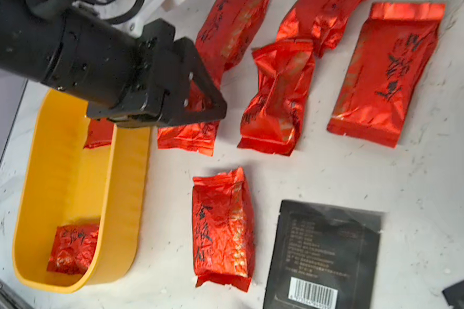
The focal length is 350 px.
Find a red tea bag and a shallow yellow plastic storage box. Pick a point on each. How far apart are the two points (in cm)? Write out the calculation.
Red tea bag: pixel (398, 35), depth ≈ 27.0 cm
Shallow yellow plastic storage box: pixel (83, 184), depth ≈ 48.3 cm
Difference across the image ≈ 32.6 cm
Depth difference = 48.3 - 27.0 = 21.3 cm
Straight-line distance = √(difference across the image² + depth difference²) = √(32.6² + 21.3²) = 38.9 cm
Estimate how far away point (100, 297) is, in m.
0.415
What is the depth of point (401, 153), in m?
0.265
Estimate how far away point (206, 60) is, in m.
0.377
